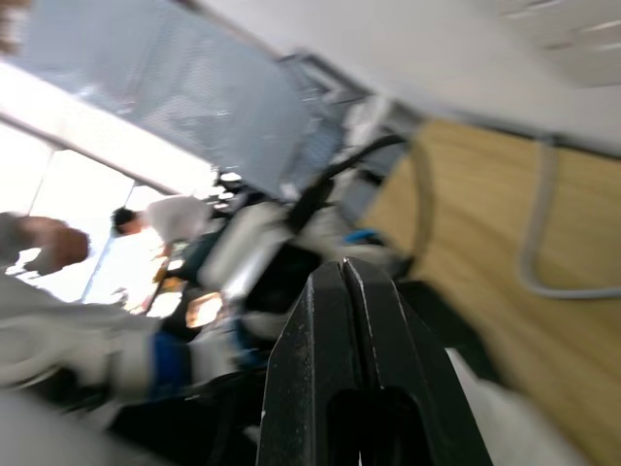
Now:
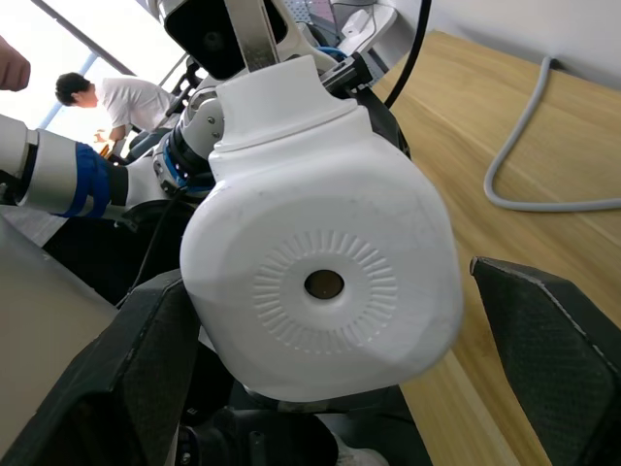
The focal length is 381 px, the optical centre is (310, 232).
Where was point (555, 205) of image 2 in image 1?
[600, 293]
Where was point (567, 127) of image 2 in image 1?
[587, 205]
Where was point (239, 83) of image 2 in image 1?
moved
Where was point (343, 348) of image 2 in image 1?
out of view
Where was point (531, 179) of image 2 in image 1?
[567, 264]
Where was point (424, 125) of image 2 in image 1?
[448, 215]
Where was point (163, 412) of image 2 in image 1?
on the gripper
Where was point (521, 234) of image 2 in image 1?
[574, 326]
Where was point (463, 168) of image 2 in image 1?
[497, 258]
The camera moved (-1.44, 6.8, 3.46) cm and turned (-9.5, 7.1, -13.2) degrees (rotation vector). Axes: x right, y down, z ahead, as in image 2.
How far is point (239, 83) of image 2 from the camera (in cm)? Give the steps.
Same point in image 1: it moved, so can't triangulate
Depth by eye ≈ 7.8 cm
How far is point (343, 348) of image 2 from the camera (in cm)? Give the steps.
Same point in image 1: out of view, so can't triangulate
Depth by eye ≈ 8.5 cm
